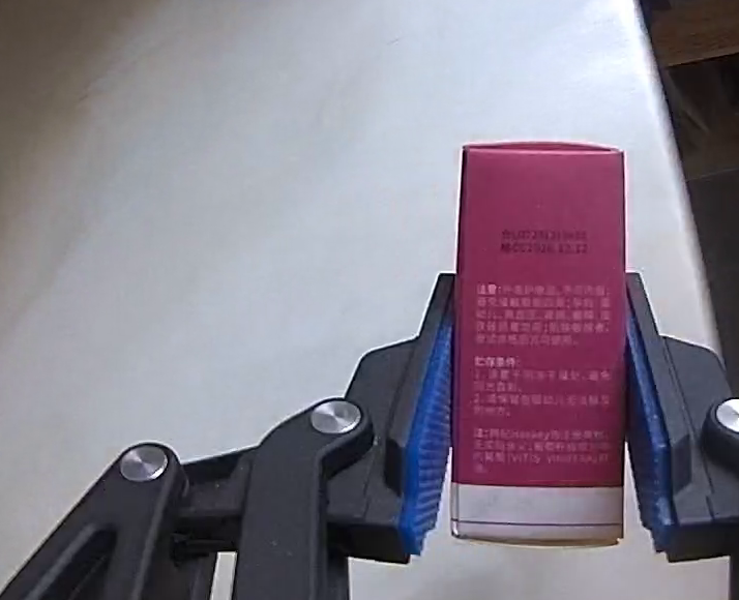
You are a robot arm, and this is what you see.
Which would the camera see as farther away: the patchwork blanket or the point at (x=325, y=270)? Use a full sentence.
I'd need a view that shows the patchwork blanket, and this one doesn't.
At which pixel can you see a white table, and how far away, in cm?
(x=227, y=146), 27 cm
What's the distance to the magenta carton from the camera position (cm)? Use a full sentence.
The picture puts the magenta carton at a depth of 10 cm.
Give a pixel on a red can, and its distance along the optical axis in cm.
I can't spot any red can.
